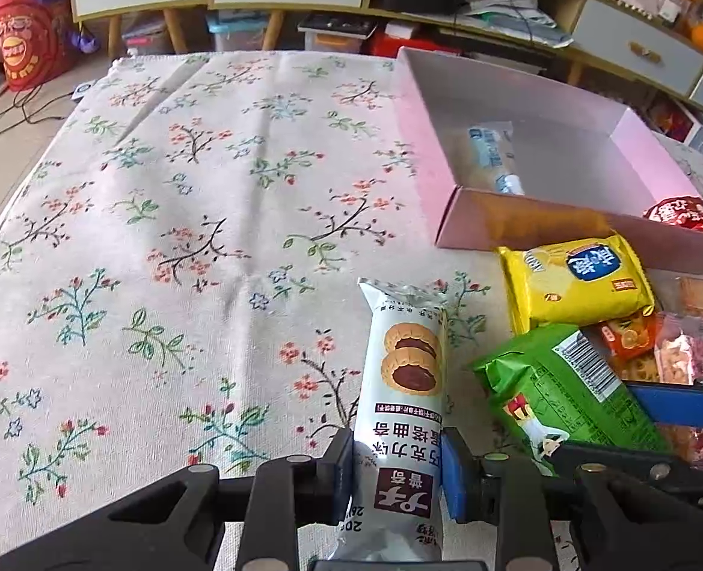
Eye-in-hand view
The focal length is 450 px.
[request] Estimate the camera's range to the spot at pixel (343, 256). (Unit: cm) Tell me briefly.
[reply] Roughly 24.6 cm.
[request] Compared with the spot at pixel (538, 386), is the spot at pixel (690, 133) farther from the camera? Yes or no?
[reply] yes
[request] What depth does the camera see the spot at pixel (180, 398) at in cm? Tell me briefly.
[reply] About 18.4 cm from the camera.
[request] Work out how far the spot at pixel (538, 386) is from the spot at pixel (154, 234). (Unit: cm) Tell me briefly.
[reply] 21.3 cm
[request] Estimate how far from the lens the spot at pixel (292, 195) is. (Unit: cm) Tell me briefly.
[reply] About 27.2 cm from the camera.
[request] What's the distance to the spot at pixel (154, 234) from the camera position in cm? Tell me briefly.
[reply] Maybe 23.8 cm.
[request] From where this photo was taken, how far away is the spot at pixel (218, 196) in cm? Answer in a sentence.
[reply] The spot at pixel (218, 196) sits about 26.5 cm away.
